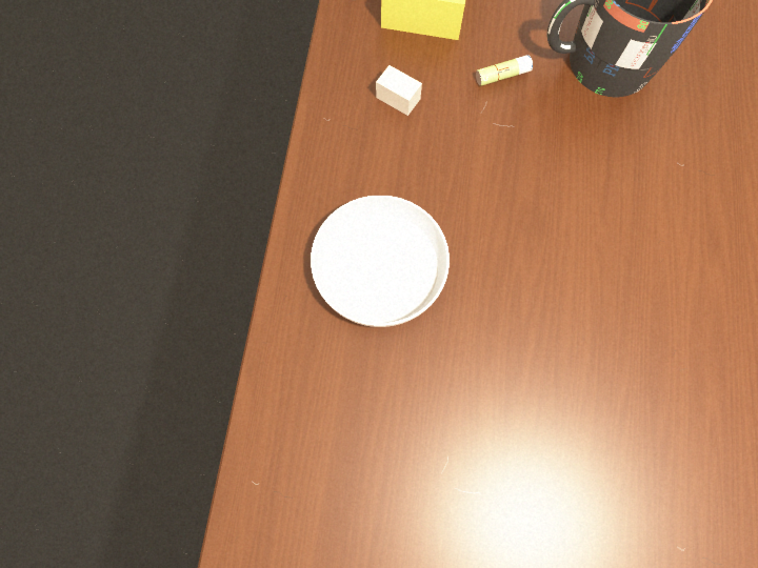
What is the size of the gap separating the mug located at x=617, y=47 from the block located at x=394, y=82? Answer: 11.4 centimeters
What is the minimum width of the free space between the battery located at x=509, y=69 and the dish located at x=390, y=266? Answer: 14.1 centimeters
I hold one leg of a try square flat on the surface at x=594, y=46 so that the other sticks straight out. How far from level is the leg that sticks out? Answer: 3°
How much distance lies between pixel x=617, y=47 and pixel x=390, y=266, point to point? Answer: 25.5 centimeters
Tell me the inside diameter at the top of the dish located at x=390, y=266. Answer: 10.6 centimeters
